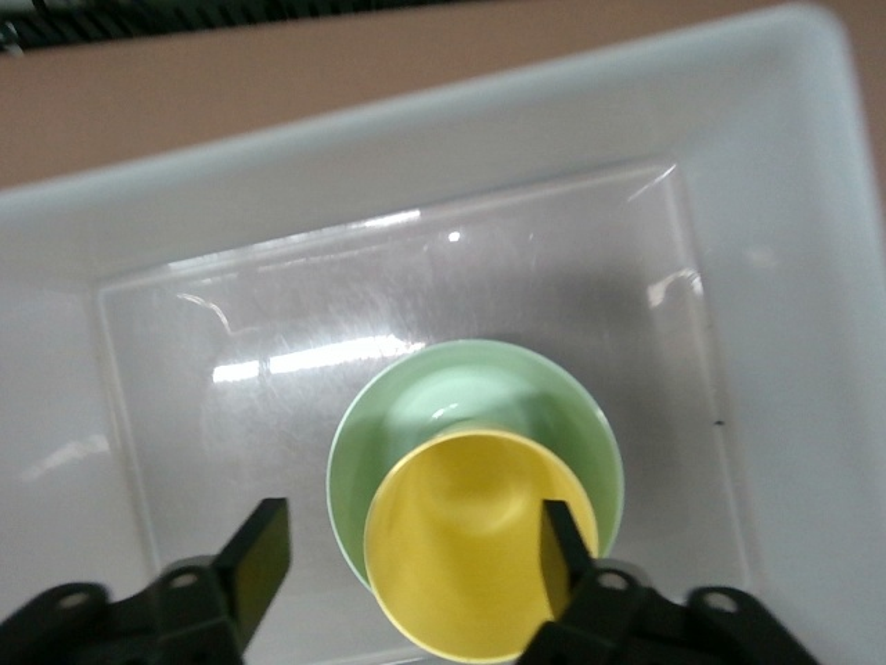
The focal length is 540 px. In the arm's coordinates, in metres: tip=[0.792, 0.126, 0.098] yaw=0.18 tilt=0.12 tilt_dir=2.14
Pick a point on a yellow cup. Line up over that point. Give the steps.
Yellow cup: at (453, 522)
Going straight down, the gripper lands at: (434, 476)
Error right in the image ≈ 0.008 m
Error up in the image ≈ -0.021 m
Image right, in the arm's axes = (cos(yaw), sin(yaw)) = (cos(0.18), sin(0.18)) = (0.984, 0.179)
Image up, in the arm's axes = (-sin(yaw), cos(yaw)) = (-0.179, 0.984)
Move = error right × image right + error up × image up = 0.008 × (0.984, 0.179) + (-0.021) × (-0.179, 0.984) = (0.012, -0.019) m
Target = tip + move = (0.792, 0.126) + (0.012, -0.019) = (0.804, 0.107) m
Length of the move = √(0.012² + (-0.019)²) = 0.022 m
Already lined up (within 0.02 m)? 0.022 ≥ 0.02, so no
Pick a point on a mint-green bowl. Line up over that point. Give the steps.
Mint-green bowl: at (490, 384)
Going straight down, the gripper lands at: (434, 476)
Error right in the image ≈ 0.027 m
Error up in the image ≈ 0.043 m
Image right, in the arm's axes = (cos(yaw), sin(yaw)) = (cos(0.18), sin(0.18)) = (0.984, 0.179)
Image up, in the arm's axes = (-sin(yaw), cos(yaw)) = (-0.179, 0.984)
Move = error right × image right + error up × image up = 0.027 × (0.984, 0.179) + 0.043 × (-0.179, 0.984) = (0.019, 0.047) m
Target = tip + move = (0.792, 0.126) + (0.019, 0.047) = (0.811, 0.173) m
Length of the move = √(0.019² + 0.047²) = 0.051 m
Already lined up (within 0.02 m)? 0.051 ≥ 0.02, so no
